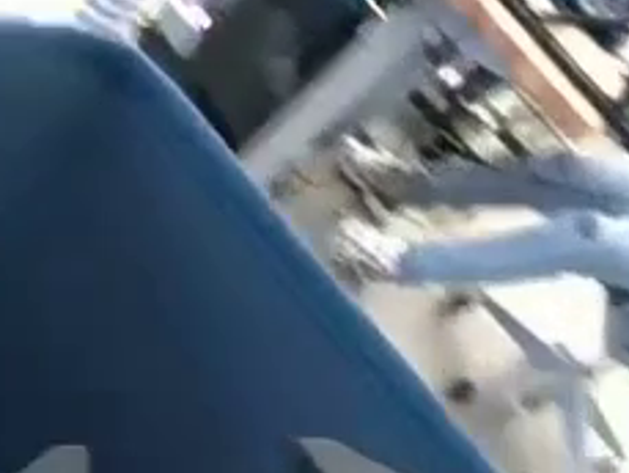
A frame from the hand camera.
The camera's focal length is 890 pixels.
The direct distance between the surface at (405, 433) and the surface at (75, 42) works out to 5 in.
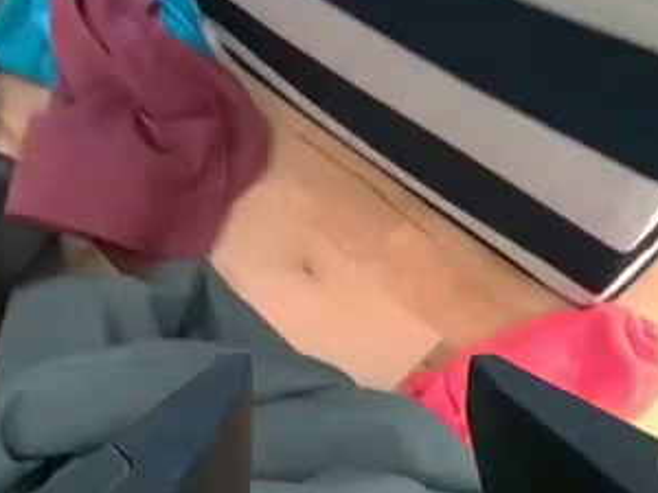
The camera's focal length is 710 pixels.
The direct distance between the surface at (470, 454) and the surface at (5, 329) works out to 10 in.
